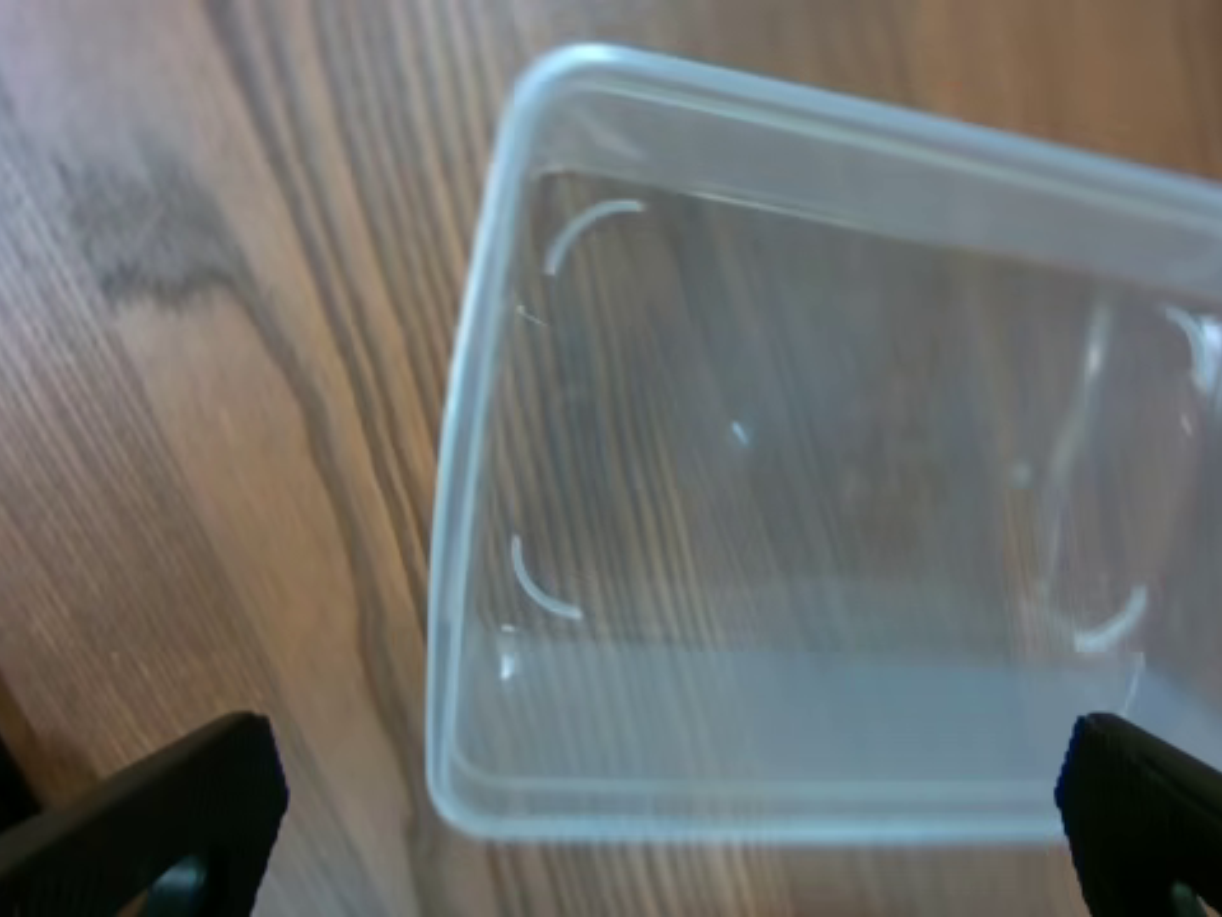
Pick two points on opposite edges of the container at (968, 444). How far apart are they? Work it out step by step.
True size ≈ 28.3 cm
Opposite edges: (952, 841), (975, 128)
Apparent size = √((975 - 952)² + (841 - 128)²) = 713 px
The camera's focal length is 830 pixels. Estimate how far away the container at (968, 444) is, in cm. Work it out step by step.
Depth = focal length × true size / apparent size = 830 × 28.3 / 713 = 32.9 cm
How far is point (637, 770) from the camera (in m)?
0.32
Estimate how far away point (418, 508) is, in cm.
27.8
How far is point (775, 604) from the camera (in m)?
0.32
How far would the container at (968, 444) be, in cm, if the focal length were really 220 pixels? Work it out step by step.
Depth = focal length × true size / apparent size = 220 × 28.3 / 713 = 8.7 cm
